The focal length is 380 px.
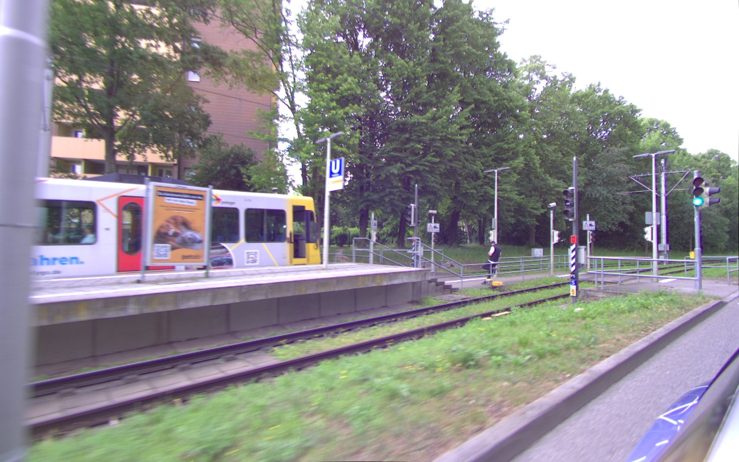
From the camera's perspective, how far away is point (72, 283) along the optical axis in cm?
808

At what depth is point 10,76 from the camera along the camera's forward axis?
2512mm

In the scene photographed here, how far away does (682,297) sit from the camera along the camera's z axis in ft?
25.1

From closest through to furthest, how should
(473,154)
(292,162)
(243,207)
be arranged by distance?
(243,207), (292,162), (473,154)

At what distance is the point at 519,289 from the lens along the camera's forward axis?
45.3ft

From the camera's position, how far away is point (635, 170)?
38438 millimetres

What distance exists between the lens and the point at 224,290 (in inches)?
299

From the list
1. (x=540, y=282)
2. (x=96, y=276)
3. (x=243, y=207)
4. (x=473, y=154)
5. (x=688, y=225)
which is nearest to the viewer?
(x=96, y=276)

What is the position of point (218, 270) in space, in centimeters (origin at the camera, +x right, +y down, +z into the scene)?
(-422, 120, 1103)

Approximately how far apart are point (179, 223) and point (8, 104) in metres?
7.04

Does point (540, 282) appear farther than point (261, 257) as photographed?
Yes

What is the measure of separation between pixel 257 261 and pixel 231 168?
17.4m

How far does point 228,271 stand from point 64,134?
30.5m

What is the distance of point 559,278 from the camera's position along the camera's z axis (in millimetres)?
17188

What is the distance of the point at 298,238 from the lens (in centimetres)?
1537

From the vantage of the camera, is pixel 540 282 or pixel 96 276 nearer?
pixel 96 276

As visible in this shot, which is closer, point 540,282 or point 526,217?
point 540,282

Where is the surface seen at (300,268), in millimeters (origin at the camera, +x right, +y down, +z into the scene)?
(-1904, 1197, 11329)

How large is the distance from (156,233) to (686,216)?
58.5 metres

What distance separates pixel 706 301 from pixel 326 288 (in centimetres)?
797

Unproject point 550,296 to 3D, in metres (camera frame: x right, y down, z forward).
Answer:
(5.90, 2.13, 12.08)

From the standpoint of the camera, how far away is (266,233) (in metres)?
15.6

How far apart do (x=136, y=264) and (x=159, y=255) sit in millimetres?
2539
